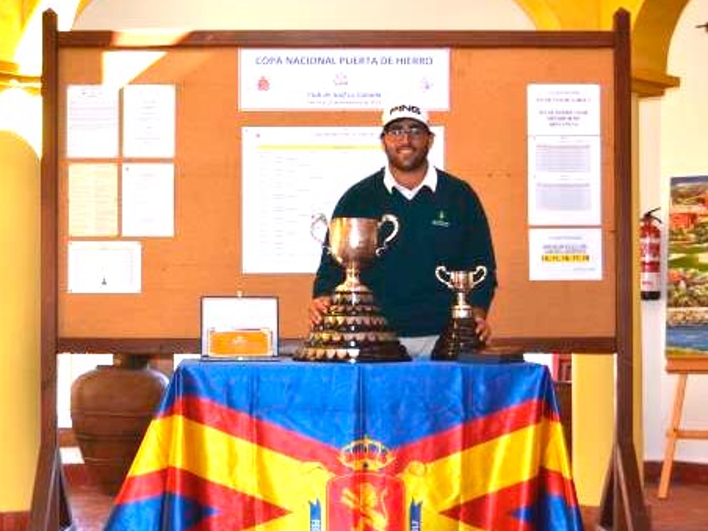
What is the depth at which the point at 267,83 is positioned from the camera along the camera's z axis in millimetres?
5572

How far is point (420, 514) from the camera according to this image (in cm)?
417

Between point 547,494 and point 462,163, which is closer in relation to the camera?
point 547,494

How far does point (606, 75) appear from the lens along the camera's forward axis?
18.4 ft

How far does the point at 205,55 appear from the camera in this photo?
5.56 meters

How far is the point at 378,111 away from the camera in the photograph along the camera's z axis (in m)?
5.63

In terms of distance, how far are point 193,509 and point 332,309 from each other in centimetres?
78

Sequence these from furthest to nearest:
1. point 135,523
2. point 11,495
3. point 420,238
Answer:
point 11,495 → point 420,238 → point 135,523

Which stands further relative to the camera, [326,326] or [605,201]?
[605,201]

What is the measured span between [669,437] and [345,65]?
405 centimetres

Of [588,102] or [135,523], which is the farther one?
[588,102]

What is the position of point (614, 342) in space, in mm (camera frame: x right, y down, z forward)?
(1087, 320, 5559)

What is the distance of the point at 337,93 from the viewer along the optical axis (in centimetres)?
560

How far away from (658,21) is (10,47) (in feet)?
10.6

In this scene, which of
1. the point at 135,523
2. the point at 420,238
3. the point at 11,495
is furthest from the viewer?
the point at 11,495

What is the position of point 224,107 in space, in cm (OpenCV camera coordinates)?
(-55, -67, 557)

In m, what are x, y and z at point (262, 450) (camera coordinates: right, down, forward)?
(-0.29, 0.59, 4.20)

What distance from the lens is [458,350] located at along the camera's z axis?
4.50 metres

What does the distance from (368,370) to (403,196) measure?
4.08 ft

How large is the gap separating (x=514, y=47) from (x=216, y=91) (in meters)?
1.27

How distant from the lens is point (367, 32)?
5.54m

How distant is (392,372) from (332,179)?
1646mm

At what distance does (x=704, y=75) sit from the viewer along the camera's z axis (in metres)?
9.57
